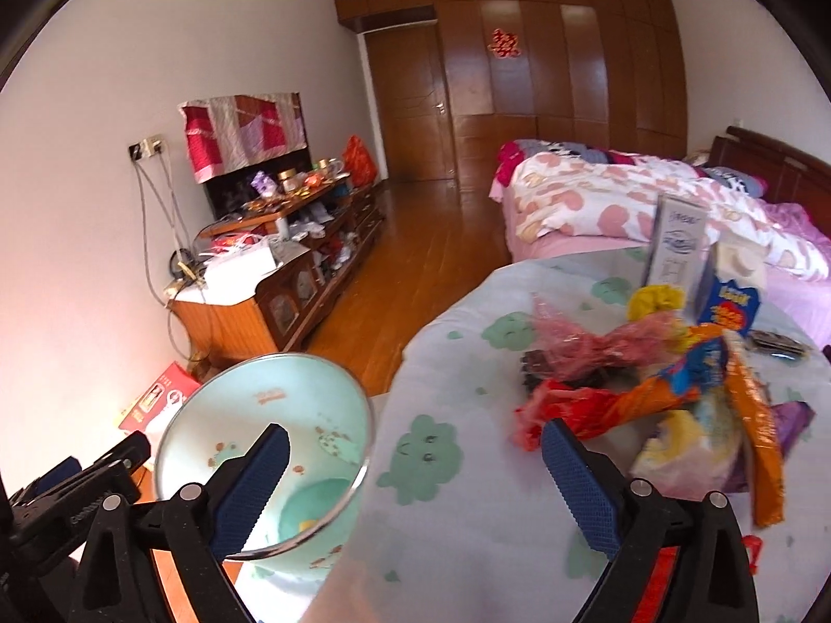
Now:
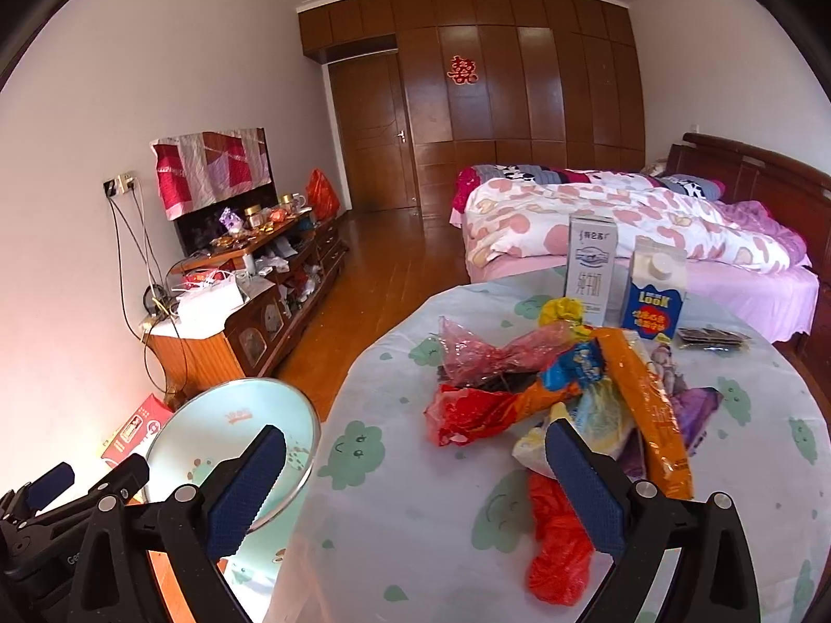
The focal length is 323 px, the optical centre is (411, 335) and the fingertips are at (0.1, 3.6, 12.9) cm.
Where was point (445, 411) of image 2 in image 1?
[547, 413]
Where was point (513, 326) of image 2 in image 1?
[593, 310]
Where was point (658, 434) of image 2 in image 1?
[763, 450]
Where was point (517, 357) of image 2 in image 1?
[618, 348]
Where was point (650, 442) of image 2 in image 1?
[763, 460]
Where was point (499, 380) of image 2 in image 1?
[596, 374]
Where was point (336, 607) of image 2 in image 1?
out of view
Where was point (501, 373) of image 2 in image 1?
[600, 366]
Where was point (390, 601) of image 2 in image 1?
out of view
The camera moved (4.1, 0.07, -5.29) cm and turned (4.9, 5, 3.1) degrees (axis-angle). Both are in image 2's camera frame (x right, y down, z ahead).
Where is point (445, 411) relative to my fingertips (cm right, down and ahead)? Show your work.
Match in image 1: (547, 413)
Lens distortion: too large to triangulate
Depth: about 21.2 cm
Right of the camera = (x - centre x) * depth / focal length = (445 - 411) * 21.2 / 323 = 2.2 cm
Down from the camera = (y - centre y) * depth / focal length = (411 - 335) * 21.2 / 323 = 5.0 cm
Offset = (right, down, depth) - fingertips = (2.2, 5.0, 21.2) - (0.1, 3.6, 12.9) = (2.1, 1.4, 8.3) cm
Between the fingers? no
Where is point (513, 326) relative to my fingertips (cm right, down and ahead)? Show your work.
Match in image 1: (593, 310)
Lens distortion: too large to triangulate
Depth: about 36.4 cm
Right of the camera: about 11.9 cm
Down from the camera: about -1.0 cm
Offset = (right, down, depth) - fingertips = (11.9, -1.0, 36.4) - (0.1, 3.6, 12.9) = (11.8, -4.6, 23.5) cm
Between the fingers? no
